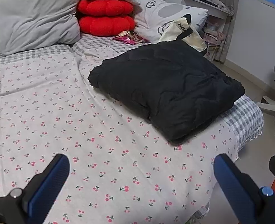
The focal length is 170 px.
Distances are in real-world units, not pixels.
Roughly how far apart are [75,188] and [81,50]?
2.187ft

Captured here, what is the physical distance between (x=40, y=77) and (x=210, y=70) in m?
0.55

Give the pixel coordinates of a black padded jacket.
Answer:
(167, 88)

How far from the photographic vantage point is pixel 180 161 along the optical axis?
0.34 metres

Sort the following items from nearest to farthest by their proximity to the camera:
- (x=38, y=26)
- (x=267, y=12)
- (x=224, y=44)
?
(x=38, y=26), (x=267, y=12), (x=224, y=44)

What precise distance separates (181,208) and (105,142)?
7.91 inches

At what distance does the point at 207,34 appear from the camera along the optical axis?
6.814 ft

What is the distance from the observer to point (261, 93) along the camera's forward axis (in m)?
2.01

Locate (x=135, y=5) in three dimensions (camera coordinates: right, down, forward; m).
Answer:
(-0.020, -0.728, 1.029)

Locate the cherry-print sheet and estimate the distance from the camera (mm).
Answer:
(36, 127), 362 mm

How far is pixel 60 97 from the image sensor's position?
0.46 metres

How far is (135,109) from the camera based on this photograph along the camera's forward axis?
371mm

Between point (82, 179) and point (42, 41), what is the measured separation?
77.8 cm

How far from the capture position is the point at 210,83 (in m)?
0.39

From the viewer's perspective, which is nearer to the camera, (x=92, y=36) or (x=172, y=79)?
(x=172, y=79)

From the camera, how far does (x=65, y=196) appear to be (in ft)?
0.83

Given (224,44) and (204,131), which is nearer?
(204,131)

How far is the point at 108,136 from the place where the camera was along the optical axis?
0.37 meters

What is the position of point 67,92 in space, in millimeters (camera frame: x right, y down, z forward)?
(-206, -58, 481)
